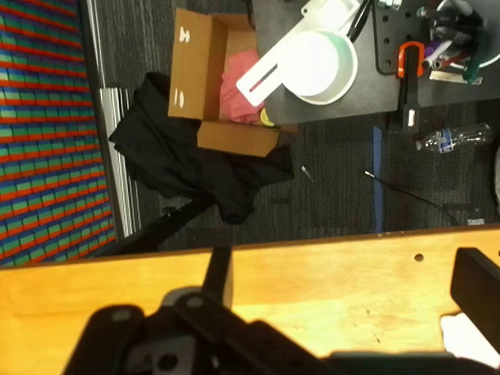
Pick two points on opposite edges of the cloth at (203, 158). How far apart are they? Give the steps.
Actual span ≈ 48.3 cm
Opposite edges: (126, 113), (258, 190)
Span in pixels = √((258 - 126)² + (190 - 113)²) = 153 px
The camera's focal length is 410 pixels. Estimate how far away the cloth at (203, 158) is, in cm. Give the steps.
Distance from the camera = focal length · actual span / span in pixels = 410 · 48.3 / 153 = 129.4 cm
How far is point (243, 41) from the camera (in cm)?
125.0
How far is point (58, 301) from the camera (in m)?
0.53
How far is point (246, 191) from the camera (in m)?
1.35
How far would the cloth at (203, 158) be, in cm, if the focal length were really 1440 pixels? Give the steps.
Distance from the camera = focal length · actual span / span in pixels = 1440 · 48.3 / 153 = 454.6 cm
